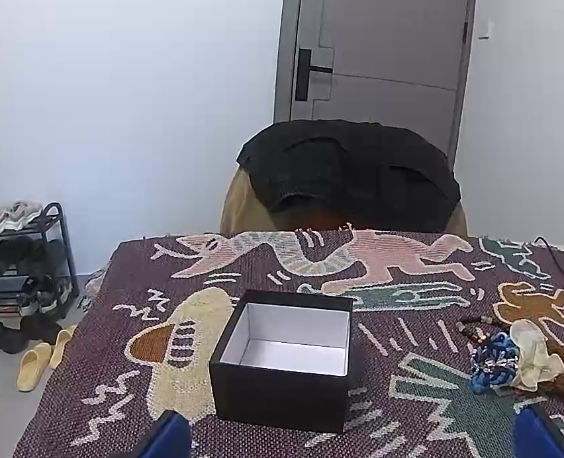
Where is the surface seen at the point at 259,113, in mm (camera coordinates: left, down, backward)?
(112, -524, -1798)

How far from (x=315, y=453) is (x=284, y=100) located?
168.3 centimetres

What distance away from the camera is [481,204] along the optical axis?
66.32 inches

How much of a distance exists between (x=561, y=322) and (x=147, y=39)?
1826 millimetres

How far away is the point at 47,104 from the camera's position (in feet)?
5.406

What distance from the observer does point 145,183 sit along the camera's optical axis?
6.078 ft

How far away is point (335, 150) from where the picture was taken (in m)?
0.848

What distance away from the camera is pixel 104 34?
1580 mm

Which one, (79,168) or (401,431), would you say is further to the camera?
(79,168)

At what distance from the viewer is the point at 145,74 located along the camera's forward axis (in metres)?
1.675

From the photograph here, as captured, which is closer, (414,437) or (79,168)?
(414,437)

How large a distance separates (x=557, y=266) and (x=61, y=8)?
6.907 ft

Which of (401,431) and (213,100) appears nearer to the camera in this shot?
(401,431)

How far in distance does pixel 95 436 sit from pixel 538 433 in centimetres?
32.6

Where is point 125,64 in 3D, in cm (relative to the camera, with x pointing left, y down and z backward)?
(72.5, -75.4, -164.4)

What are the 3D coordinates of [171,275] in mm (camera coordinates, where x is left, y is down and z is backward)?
(155, 60, -548)

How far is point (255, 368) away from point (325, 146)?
0.634m

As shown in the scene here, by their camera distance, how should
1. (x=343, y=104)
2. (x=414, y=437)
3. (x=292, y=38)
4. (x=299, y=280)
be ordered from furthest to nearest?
(x=343, y=104) > (x=292, y=38) > (x=299, y=280) > (x=414, y=437)

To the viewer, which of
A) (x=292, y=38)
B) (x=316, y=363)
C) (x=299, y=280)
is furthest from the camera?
(x=292, y=38)

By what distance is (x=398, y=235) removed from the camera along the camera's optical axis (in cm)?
64.6

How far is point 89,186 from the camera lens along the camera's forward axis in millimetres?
1817

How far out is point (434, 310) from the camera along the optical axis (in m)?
0.471

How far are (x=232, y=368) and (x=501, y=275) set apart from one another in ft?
1.547
